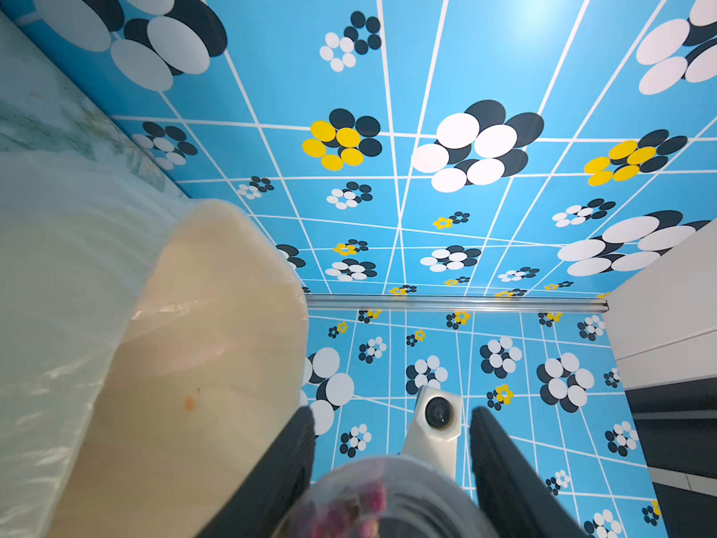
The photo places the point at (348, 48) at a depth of thirty-one centimetres.
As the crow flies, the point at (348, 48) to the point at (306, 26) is four centimetres.
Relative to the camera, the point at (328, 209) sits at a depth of fifty-six centimetres.
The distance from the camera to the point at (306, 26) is twenty-nine centimetres.
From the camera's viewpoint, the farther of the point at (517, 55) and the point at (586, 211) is the point at (586, 211).
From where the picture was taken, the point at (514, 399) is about seventy-seven centimetres away.
